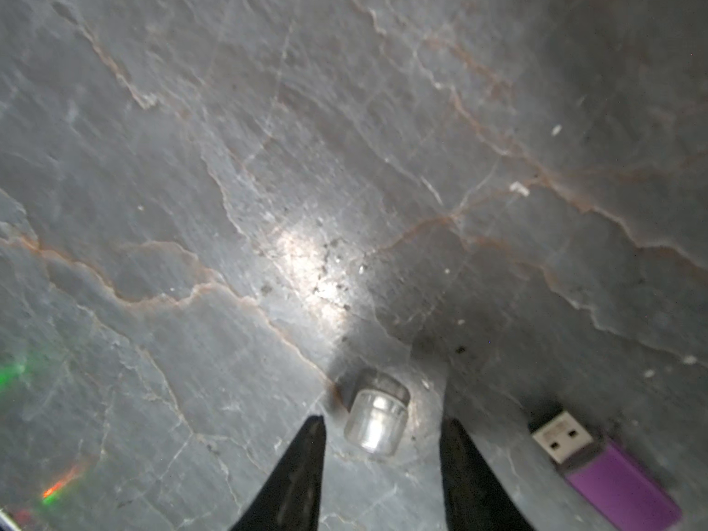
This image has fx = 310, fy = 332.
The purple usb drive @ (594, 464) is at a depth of 3in.
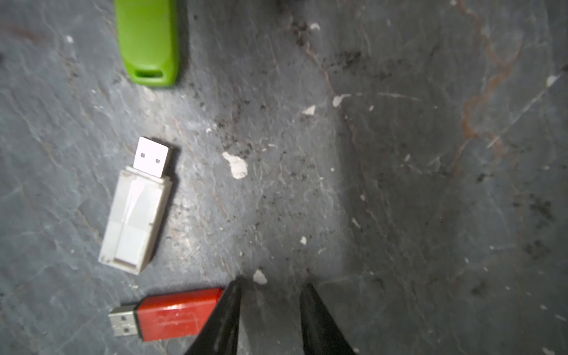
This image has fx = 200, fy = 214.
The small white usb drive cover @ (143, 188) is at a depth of 3in.
